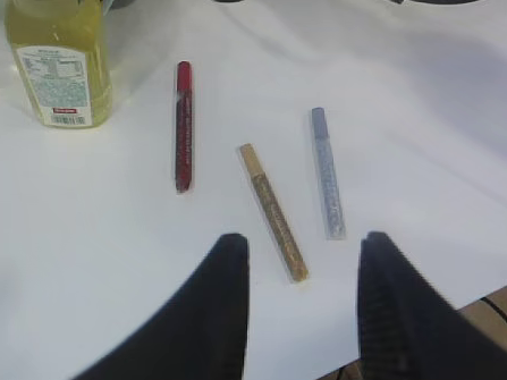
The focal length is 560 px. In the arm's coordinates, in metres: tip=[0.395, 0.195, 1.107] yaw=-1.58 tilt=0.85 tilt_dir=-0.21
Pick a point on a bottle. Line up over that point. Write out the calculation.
Bottle: at (56, 35)
Where the gripper would land: (192, 365)
Offset right in the picture: about -0.117 m
Offset up in the picture: about 0.192 m
Picture right, in the arm's axes = (cos(yaw), sin(yaw)) = (cos(-1.58), sin(-1.58)) = (-0.009, -1.000)
Picture up, in the arm's axes = (-sin(yaw), cos(yaw)) = (1.000, -0.009)
Move = offset right * picture right + offset up * picture up = -0.117 * (-0.009, -1.000) + 0.192 * (1.000, -0.009) = (0.193, 0.115) m
New position = tip + move = (0.395, 0.195) + (0.193, 0.115) = (0.588, 0.310) m
Distance to move = sqrt(0.193^2 + 0.115^2) = 0.225 m
Lined up before moving (within 0.02 m)? 0.225 >= 0.02, so no
